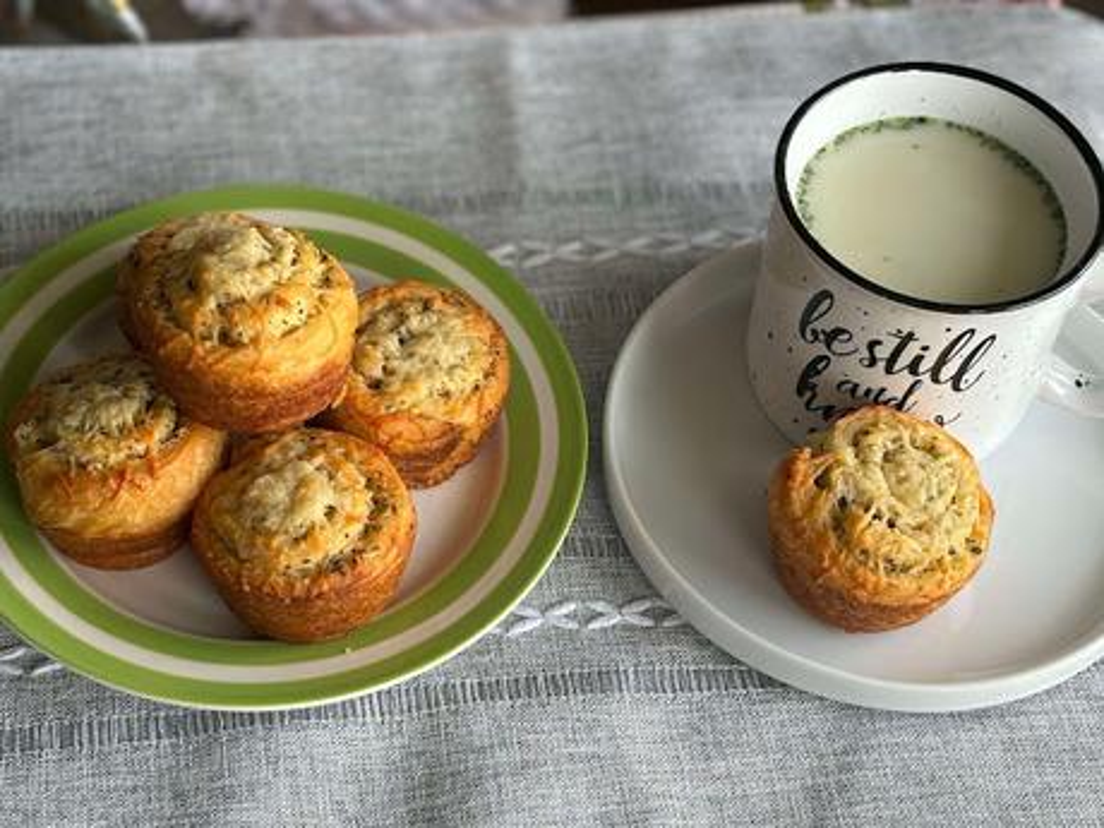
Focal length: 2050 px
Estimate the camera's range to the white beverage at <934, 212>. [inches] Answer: Estimated at 24.3 in.
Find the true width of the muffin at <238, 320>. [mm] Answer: Looks like 68 mm.
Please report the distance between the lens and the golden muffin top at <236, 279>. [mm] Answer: It's about 556 mm away.
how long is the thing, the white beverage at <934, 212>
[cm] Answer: That's around 8.2 cm.
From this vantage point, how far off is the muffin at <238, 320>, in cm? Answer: 55.2 cm, roughly.
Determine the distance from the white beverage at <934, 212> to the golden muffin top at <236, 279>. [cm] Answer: Roughly 21.1 cm in a straight line.
